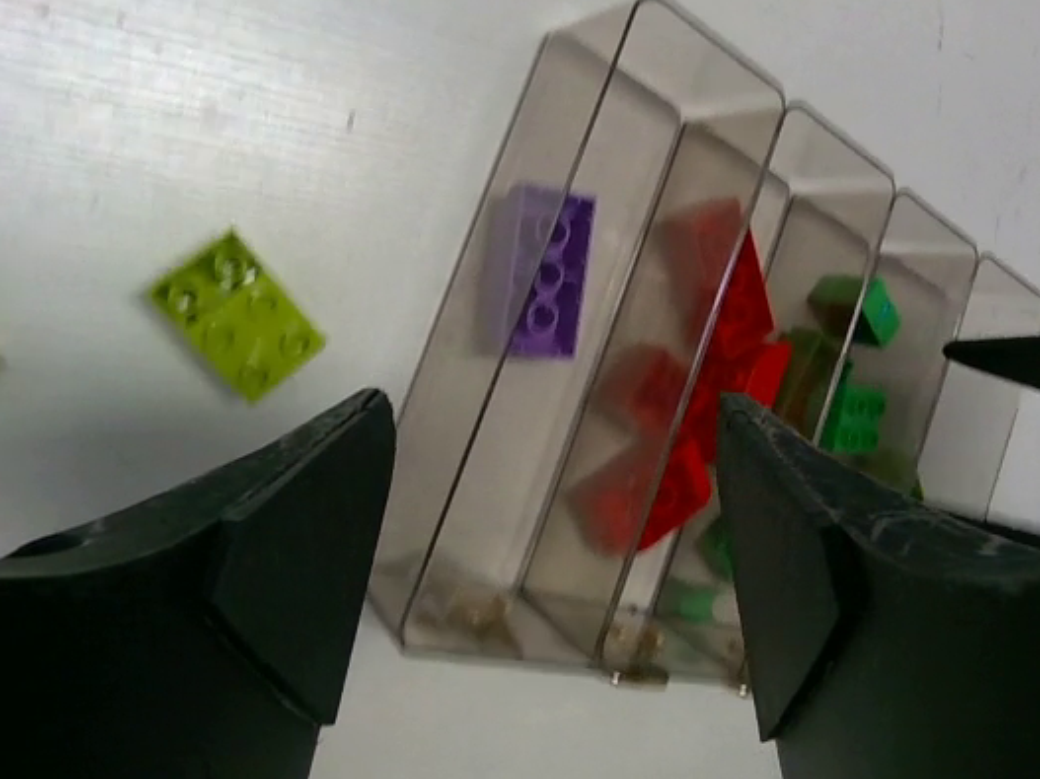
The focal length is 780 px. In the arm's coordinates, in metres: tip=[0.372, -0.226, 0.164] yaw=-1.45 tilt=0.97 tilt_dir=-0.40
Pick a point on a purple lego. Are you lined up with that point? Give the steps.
Purple lego: at (539, 332)
Going straight down, the gripper lands at: (336, 342)
Error right in the picture ~ 0.075 m
Error up in the picture ~ 0.000 m
Picture right, in the arm's axes = (cos(yaw), sin(yaw)) = (cos(-1.45), sin(-1.45)) = (0.121, -0.993)
Picture up, in the arm's axes = (-sin(yaw), cos(yaw)) = (0.993, 0.121)
Move = error right * picture right + error up * picture up = 0.075 * (0.121, -0.993) + 0.000 * (0.993, 0.121) = (0.009, -0.074) m
New position = tip + move = (0.372, -0.226) + (0.009, -0.074) = (0.381, -0.300) m
Length of the move = sqrt(0.009**2 + (-0.074)**2) = 0.075 m
Lined up (within 0.02 m)? 0.075 >= 0.02, so no
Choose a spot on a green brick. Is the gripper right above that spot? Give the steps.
Green brick: at (227, 304)
Going straight down, the gripper lands at: (336, 342)
Error right in the picture ~ -0.034 m
Error up in the picture ~ 0.014 m
Picture right, in the arm's axes = (cos(yaw), sin(yaw)) = (cos(-1.45), sin(-1.45)) = (0.121, -0.993)
Picture up, in the arm's axes = (-sin(yaw), cos(yaw)) = (0.993, 0.121)
Move = error right * picture right + error up * picture up = -0.034 * (0.121, -0.993) + 0.014 * (0.993, 0.121) = (0.010, 0.035) m
New position = tip + move = (0.372, -0.226) + (0.010, 0.035) = (0.382, -0.191) m
Length of the move = sqrt(0.010**2 + 0.035**2) = 0.036 m
Lined up (within 0.02 m)? 0.036 >= 0.02, so no
